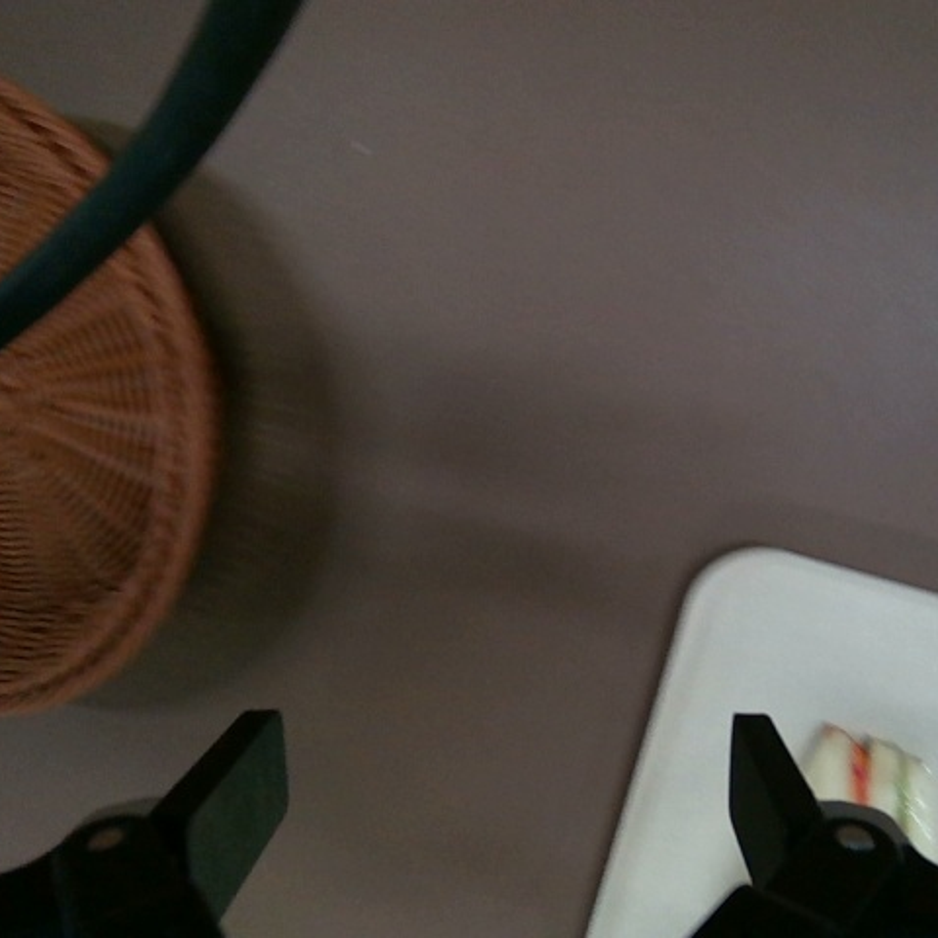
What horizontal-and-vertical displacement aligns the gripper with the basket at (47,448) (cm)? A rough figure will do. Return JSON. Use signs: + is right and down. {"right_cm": -24, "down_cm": -3}
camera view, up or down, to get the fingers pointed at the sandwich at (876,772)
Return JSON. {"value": "down"}
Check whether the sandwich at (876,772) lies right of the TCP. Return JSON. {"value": true}
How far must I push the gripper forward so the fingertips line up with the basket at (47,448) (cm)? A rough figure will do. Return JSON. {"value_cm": 21}
